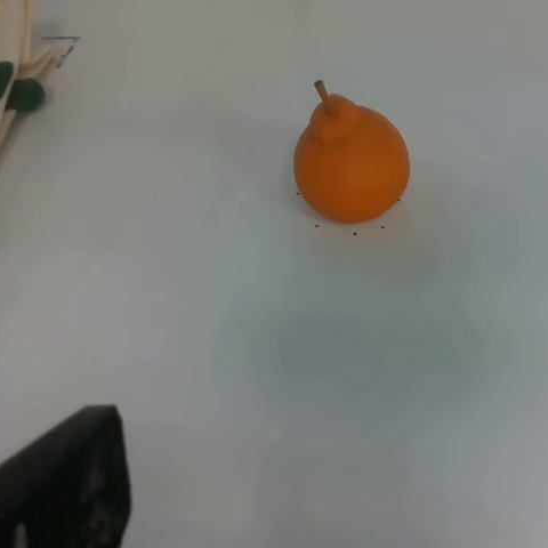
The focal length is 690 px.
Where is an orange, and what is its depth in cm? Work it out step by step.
Position in the image: (351, 160)
Edge pixels: (301, 137), (402, 193)
Size in pixels = sqrt((402 - 301)**2 + (193 - 137)**2) = 115 px
True size ~ 7.0 cm
Depth = focal length * true size / size in pixels = 690 * 7.0 / 115 = 42.0 cm
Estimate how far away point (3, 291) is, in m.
0.413
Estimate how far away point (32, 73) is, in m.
0.541
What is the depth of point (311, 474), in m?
0.337
